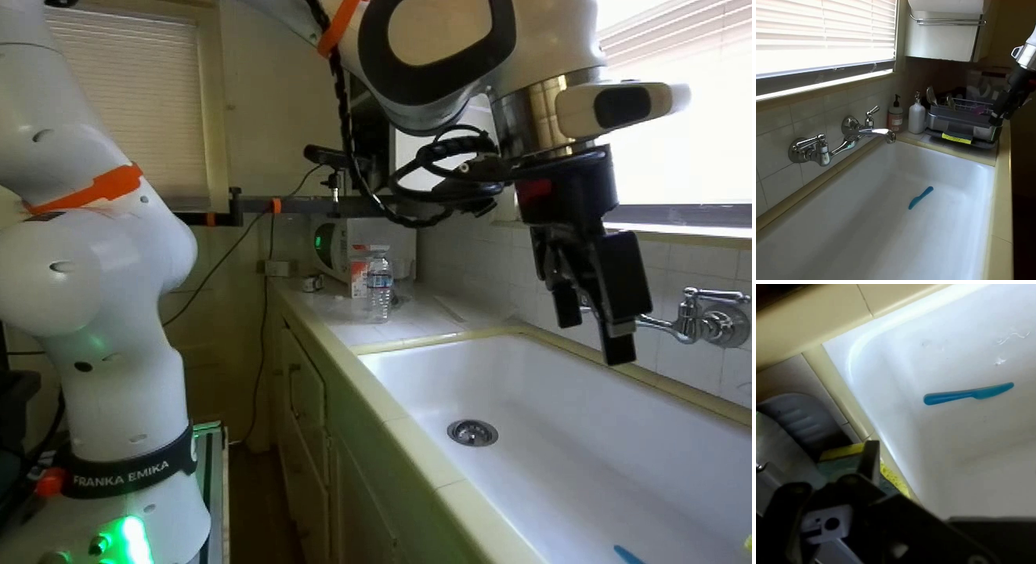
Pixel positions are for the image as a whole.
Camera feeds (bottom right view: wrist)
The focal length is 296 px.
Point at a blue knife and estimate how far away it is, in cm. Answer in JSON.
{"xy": [968, 394], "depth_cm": 56.7}
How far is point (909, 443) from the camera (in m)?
0.553
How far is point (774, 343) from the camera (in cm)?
32.3
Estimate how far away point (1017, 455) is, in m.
0.653
